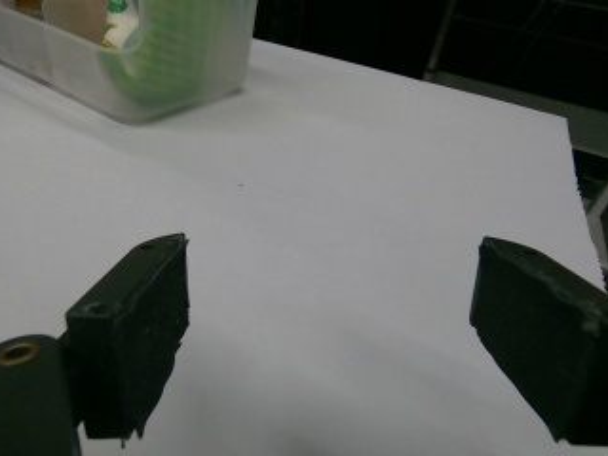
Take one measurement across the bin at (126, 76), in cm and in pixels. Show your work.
Physical size ≈ 19.0 cm
Edges: (0, 61), (247, 61)
Apparent size = 247 - 0 = 247 px
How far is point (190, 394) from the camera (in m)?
0.13
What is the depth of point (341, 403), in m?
0.14
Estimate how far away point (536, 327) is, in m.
0.08
